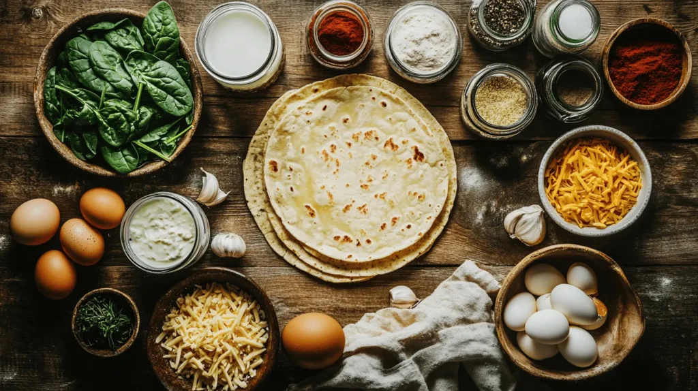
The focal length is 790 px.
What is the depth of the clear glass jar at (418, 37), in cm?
95.1
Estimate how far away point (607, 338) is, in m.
0.940
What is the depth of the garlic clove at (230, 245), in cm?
95.7
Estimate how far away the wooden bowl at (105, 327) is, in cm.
93.2
